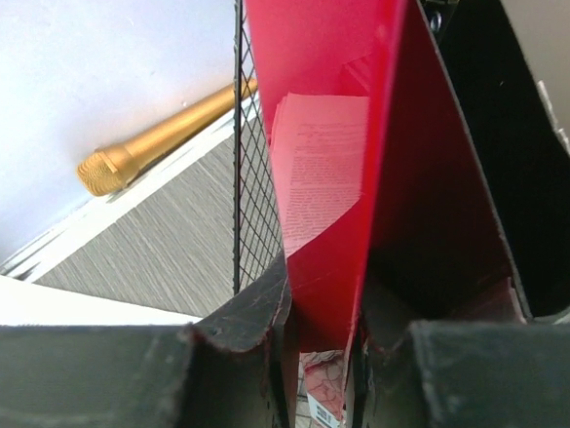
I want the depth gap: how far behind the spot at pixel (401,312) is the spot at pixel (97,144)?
0.392 m
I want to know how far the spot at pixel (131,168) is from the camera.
0.473 m
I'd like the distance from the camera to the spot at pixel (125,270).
0.425 m
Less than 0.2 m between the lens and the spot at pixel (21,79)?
no
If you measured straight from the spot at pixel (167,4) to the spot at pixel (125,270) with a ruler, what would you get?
0.259 m
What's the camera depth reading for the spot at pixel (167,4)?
0.415 m
